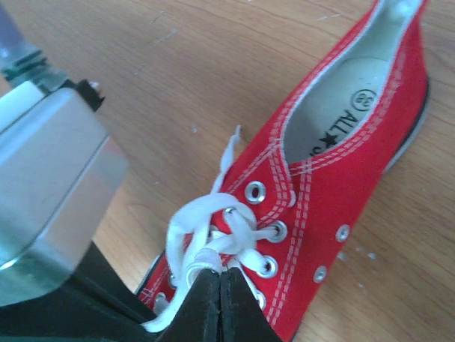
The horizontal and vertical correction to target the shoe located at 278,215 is 2.4 centimetres to the right and 0.6 centimetres up.
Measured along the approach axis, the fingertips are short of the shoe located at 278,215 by 3.2 centimetres.
